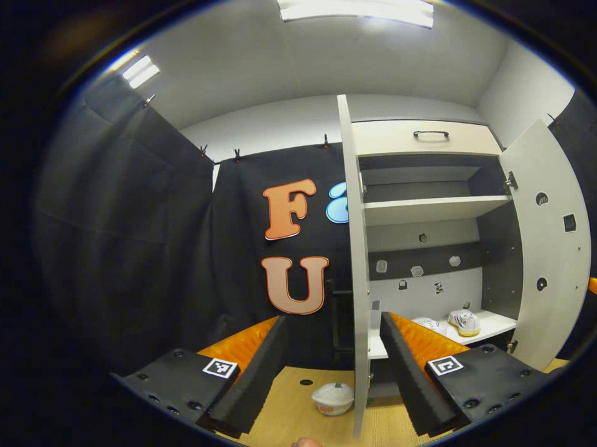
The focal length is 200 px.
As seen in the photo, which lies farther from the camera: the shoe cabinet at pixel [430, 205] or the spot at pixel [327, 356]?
The spot at pixel [327, 356].
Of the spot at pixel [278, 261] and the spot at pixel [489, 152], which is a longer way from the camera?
The spot at pixel [278, 261].
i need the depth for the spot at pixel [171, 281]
64.4 centimeters.
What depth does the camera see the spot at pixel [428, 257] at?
60.6 centimeters.
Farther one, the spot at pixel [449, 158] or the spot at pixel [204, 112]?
The spot at pixel [204, 112].
